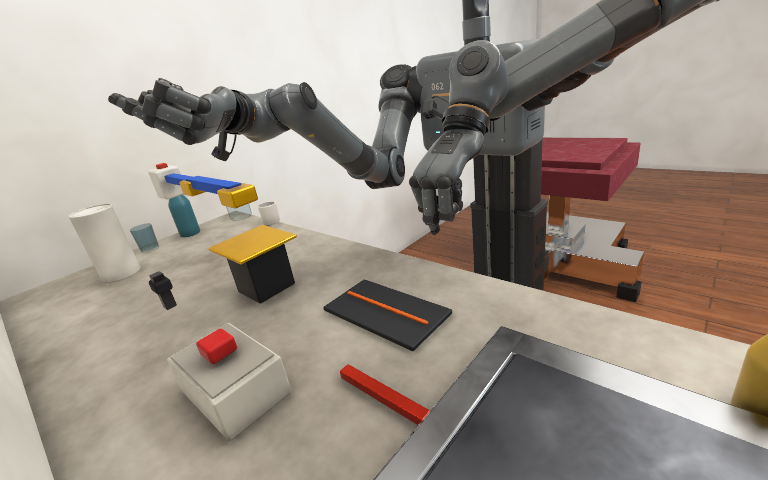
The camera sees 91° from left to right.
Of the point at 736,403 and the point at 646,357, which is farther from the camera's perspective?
the point at 646,357

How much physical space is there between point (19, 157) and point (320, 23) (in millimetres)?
1578

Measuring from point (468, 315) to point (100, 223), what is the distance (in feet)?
3.56

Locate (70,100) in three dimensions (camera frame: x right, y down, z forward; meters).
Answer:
(-1.189, -0.529, 1.438)

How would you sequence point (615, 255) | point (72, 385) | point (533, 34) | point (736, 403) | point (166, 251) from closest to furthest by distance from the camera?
point (736, 403) → point (72, 385) → point (166, 251) → point (615, 255) → point (533, 34)

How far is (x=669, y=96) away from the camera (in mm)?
3790

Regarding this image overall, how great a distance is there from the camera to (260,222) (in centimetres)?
149.5

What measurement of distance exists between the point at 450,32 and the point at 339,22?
1.24 m

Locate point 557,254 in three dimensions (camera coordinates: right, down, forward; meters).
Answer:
(1.085, 0.091, 2.372)

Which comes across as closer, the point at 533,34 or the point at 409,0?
the point at 409,0

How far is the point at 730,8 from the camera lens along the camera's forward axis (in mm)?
3288

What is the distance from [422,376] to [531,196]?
69.4cm

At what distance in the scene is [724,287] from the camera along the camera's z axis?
7.107 feet

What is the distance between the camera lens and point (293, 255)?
3.841 ft

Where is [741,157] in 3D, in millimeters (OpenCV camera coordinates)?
(3414, -788, 3622)

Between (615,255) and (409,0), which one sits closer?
(615,255)

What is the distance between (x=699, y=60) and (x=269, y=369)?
15.378ft

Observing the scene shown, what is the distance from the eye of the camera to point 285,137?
215.6cm

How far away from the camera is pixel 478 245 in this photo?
4.239ft

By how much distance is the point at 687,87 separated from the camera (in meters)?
3.67

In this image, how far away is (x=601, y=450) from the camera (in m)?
0.45

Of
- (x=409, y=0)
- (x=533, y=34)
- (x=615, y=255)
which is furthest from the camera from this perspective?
(x=533, y=34)

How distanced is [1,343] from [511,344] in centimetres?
100.7
